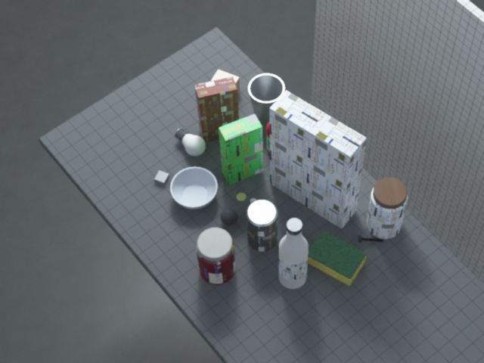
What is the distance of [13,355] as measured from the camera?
2991 millimetres

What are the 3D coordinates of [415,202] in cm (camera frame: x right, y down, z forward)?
(52.5, 6.3, 295.1)

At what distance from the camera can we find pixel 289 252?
6.464 feet

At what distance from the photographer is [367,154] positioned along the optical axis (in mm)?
3032

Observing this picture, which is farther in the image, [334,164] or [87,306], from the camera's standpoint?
[87,306]

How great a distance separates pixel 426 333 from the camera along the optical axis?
6.679 feet

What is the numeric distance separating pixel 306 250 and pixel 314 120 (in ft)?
0.869

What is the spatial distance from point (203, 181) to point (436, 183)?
33.08 inches

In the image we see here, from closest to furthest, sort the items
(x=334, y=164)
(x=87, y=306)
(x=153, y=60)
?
(x=334, y=164), (x=87, y=306), (x=153, y=60)

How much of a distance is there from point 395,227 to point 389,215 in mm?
63

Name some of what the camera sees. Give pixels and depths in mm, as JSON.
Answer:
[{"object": "can", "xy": [262, 225], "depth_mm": 2045}, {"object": "box", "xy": [241, 149], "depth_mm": 2138}]

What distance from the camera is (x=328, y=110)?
3.080 metres

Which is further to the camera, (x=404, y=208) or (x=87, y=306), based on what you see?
(x=87, y=306)

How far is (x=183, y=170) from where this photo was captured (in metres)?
2.215

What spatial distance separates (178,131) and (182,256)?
0.312m

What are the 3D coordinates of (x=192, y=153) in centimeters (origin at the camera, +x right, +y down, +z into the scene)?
(-11.5, -6.6, 225.5)

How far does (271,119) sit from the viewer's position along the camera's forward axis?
201.6 cm

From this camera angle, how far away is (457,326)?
6.702 ft
